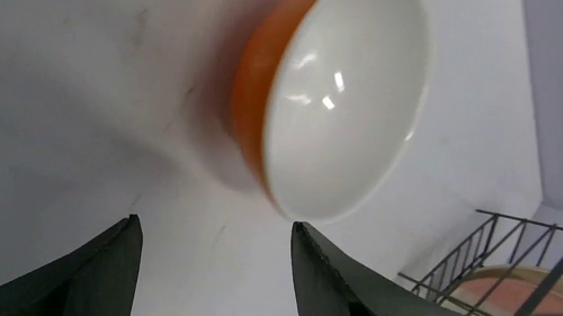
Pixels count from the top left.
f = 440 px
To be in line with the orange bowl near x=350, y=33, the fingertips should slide 0.06 meters to the right.
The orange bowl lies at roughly 0.22 meters from the camera.
